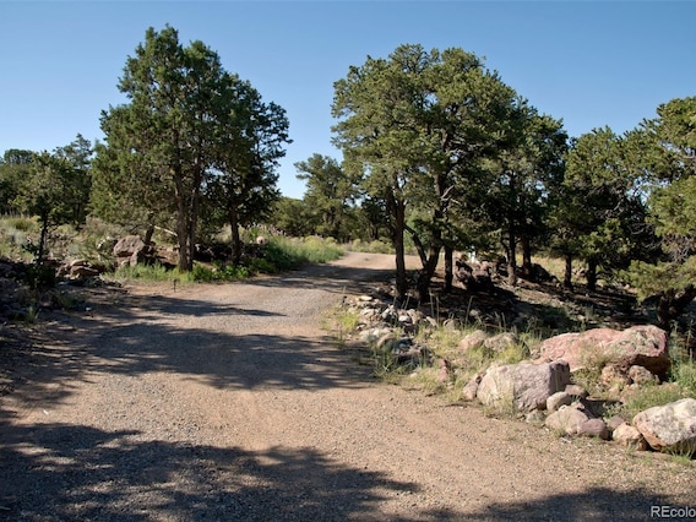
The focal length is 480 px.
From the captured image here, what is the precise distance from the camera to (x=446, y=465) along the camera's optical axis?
4.47 m

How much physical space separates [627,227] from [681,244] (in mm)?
2887

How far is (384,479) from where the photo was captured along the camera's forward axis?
164 inches

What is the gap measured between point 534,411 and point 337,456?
2.45 metres

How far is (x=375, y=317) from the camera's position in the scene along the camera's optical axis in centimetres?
1100

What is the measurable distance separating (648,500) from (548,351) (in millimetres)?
4005

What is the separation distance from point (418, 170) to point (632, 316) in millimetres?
12836

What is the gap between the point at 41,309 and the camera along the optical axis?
9129 mm

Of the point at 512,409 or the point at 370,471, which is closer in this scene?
the point at 370,471

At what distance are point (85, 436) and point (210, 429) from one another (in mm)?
1187

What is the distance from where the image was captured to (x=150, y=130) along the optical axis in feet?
47.3

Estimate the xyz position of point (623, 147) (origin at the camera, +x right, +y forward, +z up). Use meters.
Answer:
(8.35, 14.72, 3.44)

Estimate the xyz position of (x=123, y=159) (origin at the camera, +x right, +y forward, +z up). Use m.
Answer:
(-6.76, 14.25, 3.04)

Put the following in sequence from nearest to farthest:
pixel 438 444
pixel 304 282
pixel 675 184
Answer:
pixel 438 444 → pixel 675 184 → pixel 304 282

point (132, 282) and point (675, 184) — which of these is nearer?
point (675, 184)

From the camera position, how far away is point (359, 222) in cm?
1578

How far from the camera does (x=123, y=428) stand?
490 centimetres

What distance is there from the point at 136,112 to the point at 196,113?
1795 mm

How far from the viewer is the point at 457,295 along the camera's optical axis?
19110 mm

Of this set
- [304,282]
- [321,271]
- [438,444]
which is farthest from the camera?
[321,271]

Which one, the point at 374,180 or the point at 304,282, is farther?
the point at 304,282

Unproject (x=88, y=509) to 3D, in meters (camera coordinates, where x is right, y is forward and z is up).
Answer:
(-1.93, 3.52, -1.85)

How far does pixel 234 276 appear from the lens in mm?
16998
